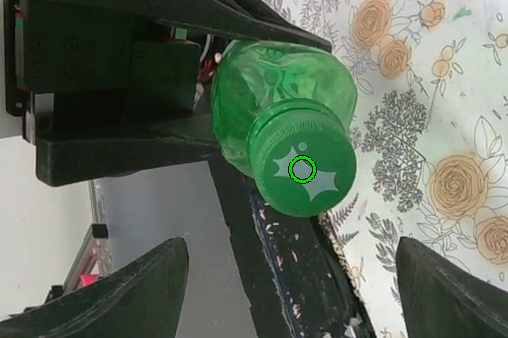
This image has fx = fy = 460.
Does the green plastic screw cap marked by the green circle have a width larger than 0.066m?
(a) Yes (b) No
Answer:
(b)
